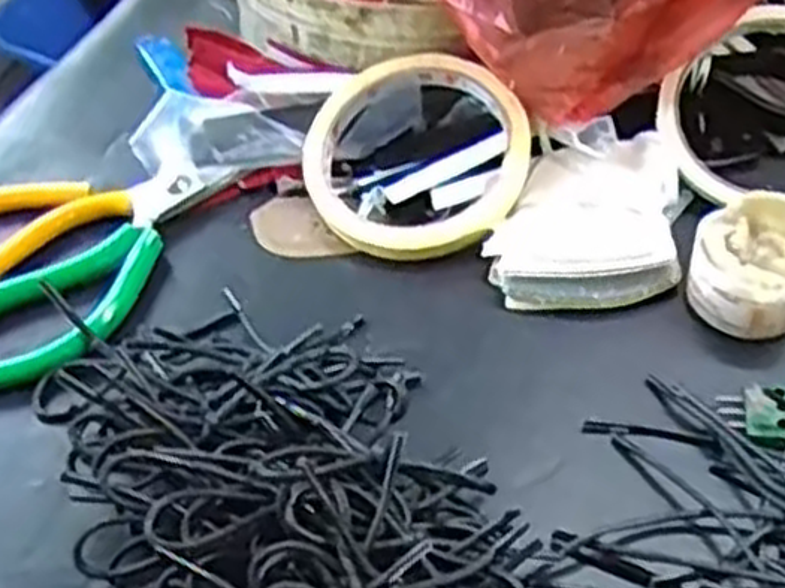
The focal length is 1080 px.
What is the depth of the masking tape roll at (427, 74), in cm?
44.8
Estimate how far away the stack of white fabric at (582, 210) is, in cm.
43.1
